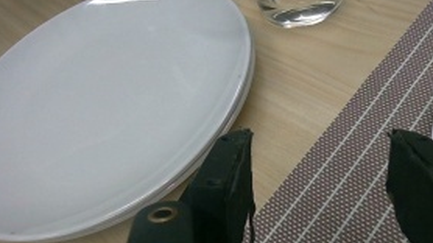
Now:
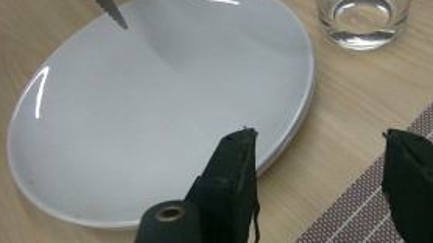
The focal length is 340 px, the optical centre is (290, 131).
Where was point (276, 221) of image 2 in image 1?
hidden
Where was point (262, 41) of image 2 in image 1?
[201, 31]
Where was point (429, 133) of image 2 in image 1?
[375, 96]
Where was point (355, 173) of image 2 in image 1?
[305, 147]
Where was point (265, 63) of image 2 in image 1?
[206, 52]
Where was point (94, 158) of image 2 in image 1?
[35, 173]
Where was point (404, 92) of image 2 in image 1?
[348, 61]
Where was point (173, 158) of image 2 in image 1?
[118, 160]
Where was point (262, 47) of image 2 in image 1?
[202, 37]
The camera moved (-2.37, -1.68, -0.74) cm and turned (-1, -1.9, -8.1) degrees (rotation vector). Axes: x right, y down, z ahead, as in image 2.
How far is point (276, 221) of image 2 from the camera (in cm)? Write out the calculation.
In image 1: hidden, so can't triangulate
Depth ≈ 18.1 cm
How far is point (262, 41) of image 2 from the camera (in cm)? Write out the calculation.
In image 1: (201, 31)
Lens distortion: small
Without the rotation = (201, 31) rotated by (1, 1.9, 8.1) degrees = (228, 15)
Disparity in x = 228 - 262 = -34 px
Pixels from centre = 228 - 290 = -62 px
Depth = (focal length * move right - pixels from centre * move ahead) / disparity = (340 * (-2.37) - (-62) * (-0.74)) / (-34) = (-805.8 - 45.88) / (-34) = -851.68 / (-34) = 25.0 cm
